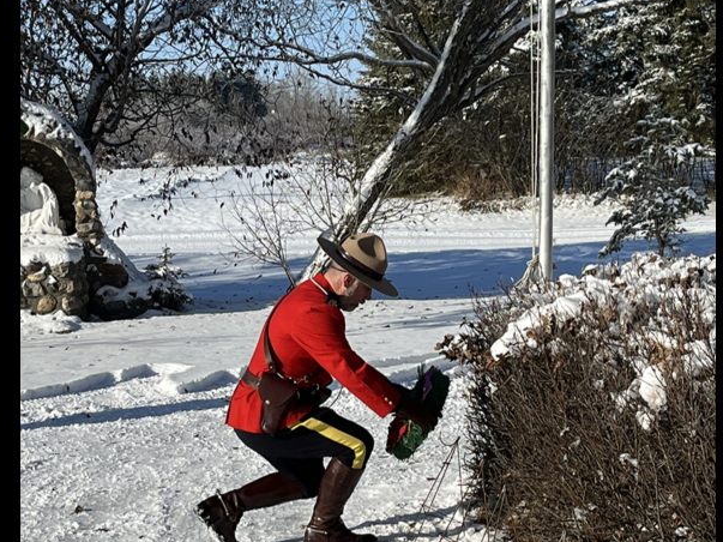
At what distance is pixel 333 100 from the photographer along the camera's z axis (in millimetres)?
14081

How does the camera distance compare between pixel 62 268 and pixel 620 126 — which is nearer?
pixel 62 268

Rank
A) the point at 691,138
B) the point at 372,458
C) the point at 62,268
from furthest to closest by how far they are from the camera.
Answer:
the point at 691,138, the point at 62,268, the point at 372,458

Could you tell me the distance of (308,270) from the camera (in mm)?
13654

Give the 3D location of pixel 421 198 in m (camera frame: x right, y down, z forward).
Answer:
(1.86, -2.25, 29.91)

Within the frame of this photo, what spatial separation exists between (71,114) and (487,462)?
36.2 ft

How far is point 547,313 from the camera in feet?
14.1

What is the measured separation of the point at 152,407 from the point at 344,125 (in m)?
9.27

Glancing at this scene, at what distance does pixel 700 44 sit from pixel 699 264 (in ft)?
80.5

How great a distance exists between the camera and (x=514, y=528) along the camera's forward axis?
13.8ft

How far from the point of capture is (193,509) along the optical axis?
203 inches

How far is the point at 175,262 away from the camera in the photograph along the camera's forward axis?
18905 millimetres

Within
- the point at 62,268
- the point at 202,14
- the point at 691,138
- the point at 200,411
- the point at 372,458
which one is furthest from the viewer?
the point at 691,138

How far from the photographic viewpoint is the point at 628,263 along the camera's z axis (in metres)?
5.39

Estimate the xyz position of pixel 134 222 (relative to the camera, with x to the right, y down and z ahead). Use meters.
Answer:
(-6.14, -1.32, 26.22)

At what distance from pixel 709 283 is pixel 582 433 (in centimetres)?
141

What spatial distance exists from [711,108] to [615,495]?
1048 inches

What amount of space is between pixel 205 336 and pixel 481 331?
19.7ft

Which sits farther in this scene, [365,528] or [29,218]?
[29,218]

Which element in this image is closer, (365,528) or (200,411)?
(365,528)

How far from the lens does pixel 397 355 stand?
29.7 ft

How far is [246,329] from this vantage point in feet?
35.9

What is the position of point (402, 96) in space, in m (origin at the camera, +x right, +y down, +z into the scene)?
(0.63, -2.68, 14.80)
